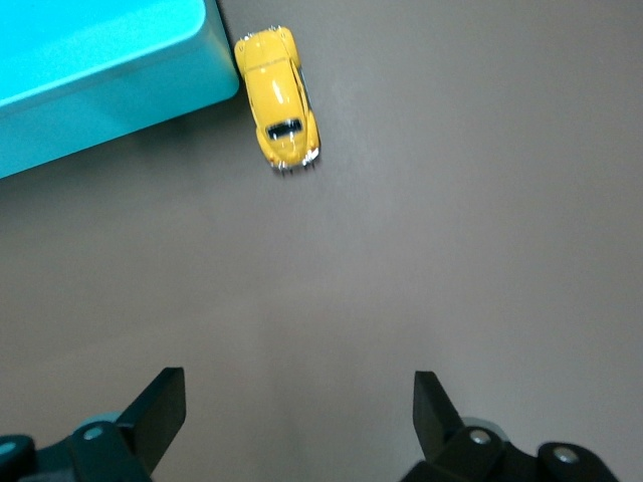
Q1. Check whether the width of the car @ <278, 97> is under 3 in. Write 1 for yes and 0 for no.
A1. 1

